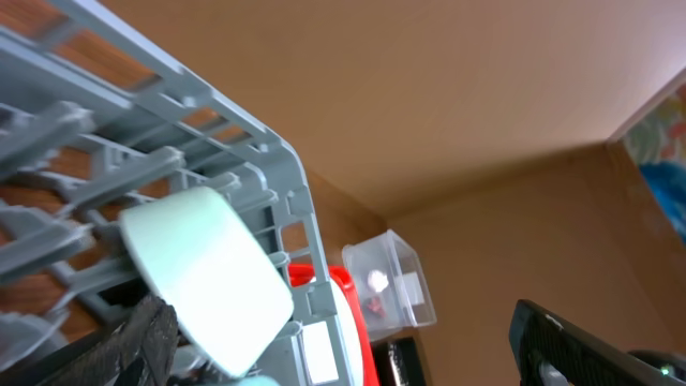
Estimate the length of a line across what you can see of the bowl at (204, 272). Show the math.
Physical span ≈ 9.4 cm
Opposite edges: (157, 202), (266, 348)
Span in pixels = sqrt((266 - 157)^2 + (348 - 202)^2) = 182 px
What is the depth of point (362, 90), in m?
0.483
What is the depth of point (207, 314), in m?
0.158
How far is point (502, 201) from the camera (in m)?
1.118
